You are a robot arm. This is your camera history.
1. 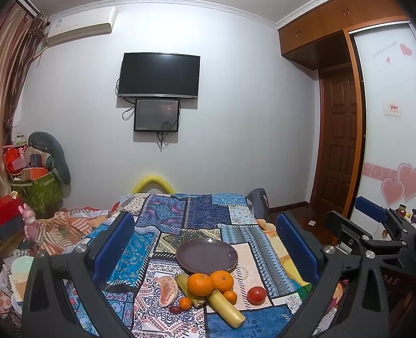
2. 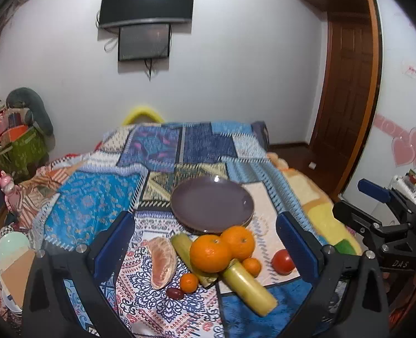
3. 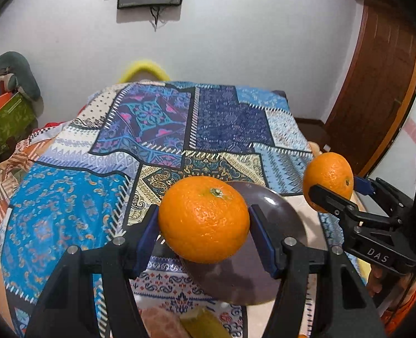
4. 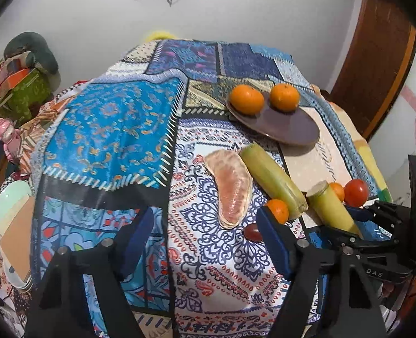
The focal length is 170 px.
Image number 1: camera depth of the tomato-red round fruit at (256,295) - 1.0 ft
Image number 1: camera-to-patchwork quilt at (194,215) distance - 2.5 ft
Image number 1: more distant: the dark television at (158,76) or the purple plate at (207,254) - the dark television
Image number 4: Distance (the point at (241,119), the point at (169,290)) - 0.8 ft
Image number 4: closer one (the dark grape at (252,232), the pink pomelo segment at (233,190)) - the dark grape
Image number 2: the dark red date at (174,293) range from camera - 0.7 ft
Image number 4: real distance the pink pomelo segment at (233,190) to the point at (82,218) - 0.6 ft
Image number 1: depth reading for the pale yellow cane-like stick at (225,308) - 0.9 ft
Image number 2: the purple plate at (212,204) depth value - 1.3 ft
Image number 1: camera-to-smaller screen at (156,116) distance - 4.5 ft
